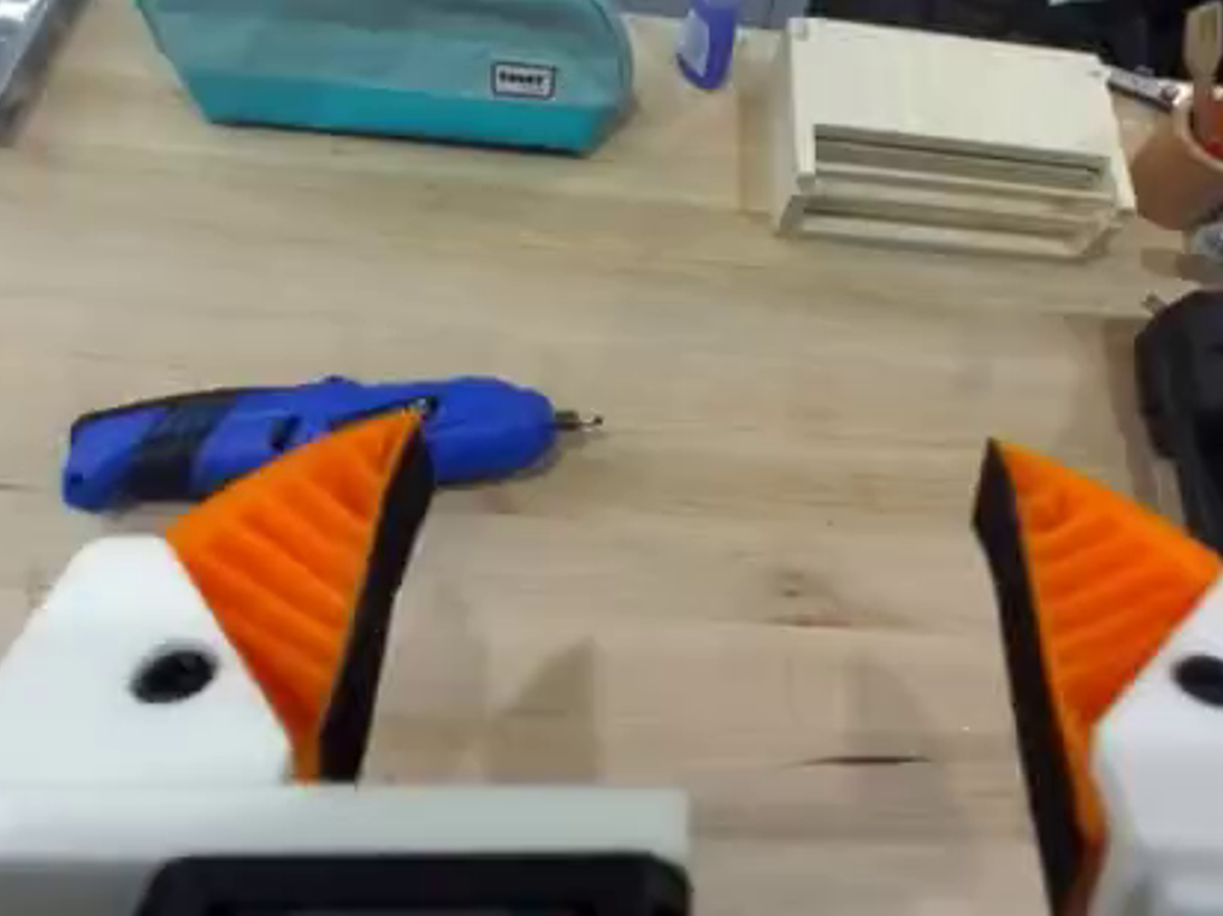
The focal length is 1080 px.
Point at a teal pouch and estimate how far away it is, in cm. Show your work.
Position in the image: (329, 31)
Opposite edges: (142, 16), (631, 57)
Apparent span = sqrt((631 - 142)**2 + (57 - 16)**2) = 491 px
Actual span ~ 24.5 cm
Distance from the camera = focal length * actual span / apparent span = 1080 * 24.5 / 491 = 53.9 cm
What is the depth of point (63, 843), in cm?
11.7
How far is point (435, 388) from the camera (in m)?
0.487
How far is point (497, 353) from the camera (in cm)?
54.4
